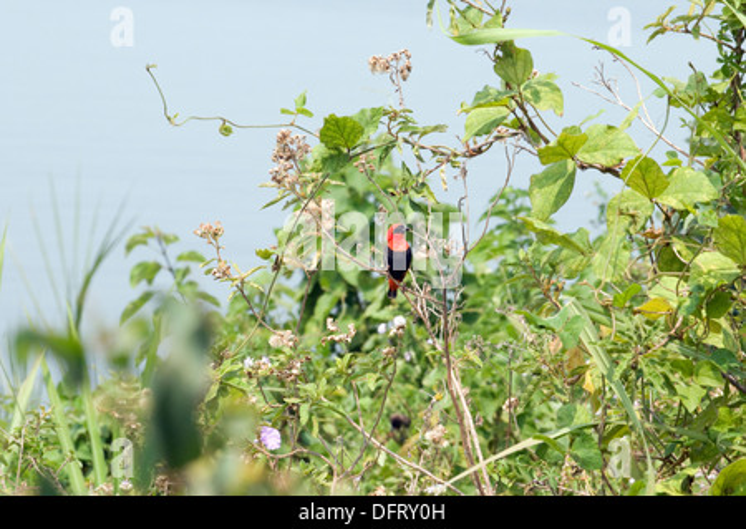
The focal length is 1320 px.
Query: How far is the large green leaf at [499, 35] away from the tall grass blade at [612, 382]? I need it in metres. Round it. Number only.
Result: 0.6
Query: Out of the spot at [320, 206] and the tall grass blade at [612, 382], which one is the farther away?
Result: spot at [320, 206]
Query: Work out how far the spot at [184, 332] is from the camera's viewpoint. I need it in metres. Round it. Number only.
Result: 1.4
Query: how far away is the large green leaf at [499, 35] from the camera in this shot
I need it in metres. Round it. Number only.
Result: 1.9
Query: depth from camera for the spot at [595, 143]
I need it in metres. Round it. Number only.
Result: 2.2
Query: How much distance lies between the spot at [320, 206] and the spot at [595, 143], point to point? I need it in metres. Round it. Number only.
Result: 0.5
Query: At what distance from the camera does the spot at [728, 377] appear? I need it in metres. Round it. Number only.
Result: 2.3
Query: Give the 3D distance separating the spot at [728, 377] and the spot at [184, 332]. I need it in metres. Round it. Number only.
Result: 1.2
